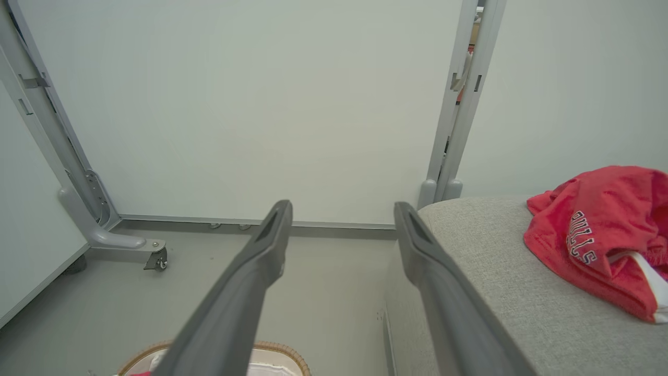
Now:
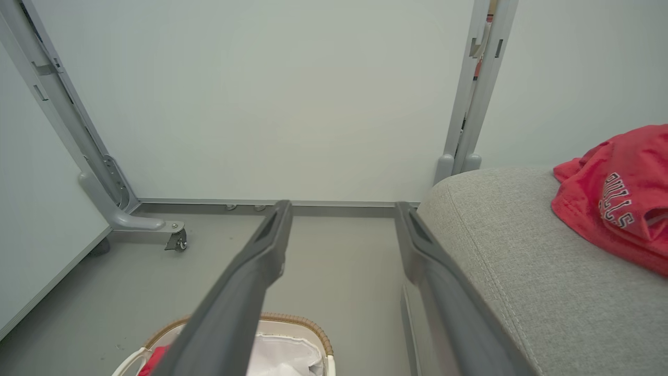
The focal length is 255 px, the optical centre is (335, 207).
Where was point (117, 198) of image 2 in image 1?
[97, 214]
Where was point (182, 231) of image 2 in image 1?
[163, 250]
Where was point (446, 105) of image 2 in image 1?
[428, 134]
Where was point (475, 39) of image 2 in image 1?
[455, 74]
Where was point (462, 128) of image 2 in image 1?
[445, 152]
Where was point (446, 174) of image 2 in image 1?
[429, 199]
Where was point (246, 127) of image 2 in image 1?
[234, 147]
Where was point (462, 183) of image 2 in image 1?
[441, 212]
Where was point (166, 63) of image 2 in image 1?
[156, 83]
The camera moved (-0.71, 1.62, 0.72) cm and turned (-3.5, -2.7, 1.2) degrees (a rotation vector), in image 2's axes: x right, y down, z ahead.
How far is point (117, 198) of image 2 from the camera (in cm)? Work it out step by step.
Match in image 1: (97, 214)
Lens distortion: too large to triangulate
Estimated depth ≈ 79.8 cm
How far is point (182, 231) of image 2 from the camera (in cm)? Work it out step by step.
Match in image 1: (163, 250)
Lens distortion: small
With the camera's turn undone = (163, 250) rotated by (3.5, 2.7, -1.2) degrees = (182, 236)
Parallax in y = 236 - 231 = 5 px, too small to triangulate
Estimated depth ≈ 74.9 cm
